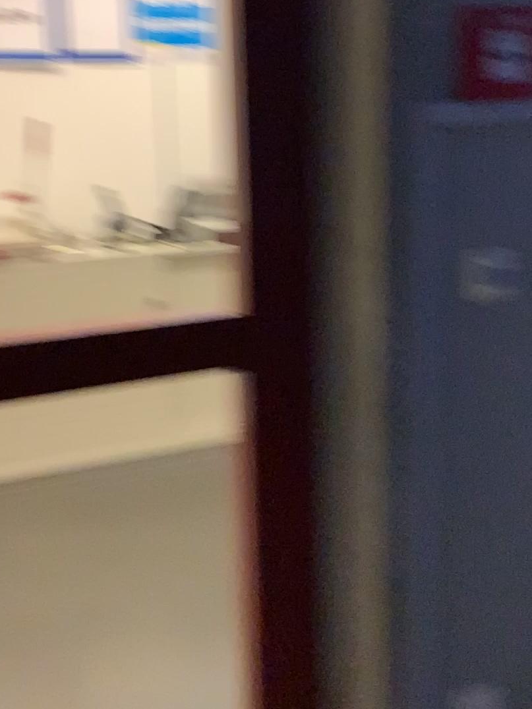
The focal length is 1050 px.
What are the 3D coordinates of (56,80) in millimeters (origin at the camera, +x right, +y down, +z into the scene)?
(-801, -1049, 4021)

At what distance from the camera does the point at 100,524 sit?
11.0 ft

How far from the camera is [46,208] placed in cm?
412

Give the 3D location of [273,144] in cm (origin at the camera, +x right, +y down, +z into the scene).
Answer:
(1, -32, 158)

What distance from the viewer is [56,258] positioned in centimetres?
391

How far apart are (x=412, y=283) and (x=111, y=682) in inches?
55.3

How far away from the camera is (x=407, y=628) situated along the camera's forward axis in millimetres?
1830

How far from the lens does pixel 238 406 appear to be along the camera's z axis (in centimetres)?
170

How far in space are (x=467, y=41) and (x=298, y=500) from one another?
2.59ft

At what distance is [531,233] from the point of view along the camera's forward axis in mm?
1720

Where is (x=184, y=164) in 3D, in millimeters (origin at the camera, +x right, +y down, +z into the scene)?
(-333, -782, 4304)

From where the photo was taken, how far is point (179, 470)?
12.1ft

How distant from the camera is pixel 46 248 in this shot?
3.94m

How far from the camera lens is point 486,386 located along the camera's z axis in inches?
69.8

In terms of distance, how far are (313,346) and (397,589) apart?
0.46 metres
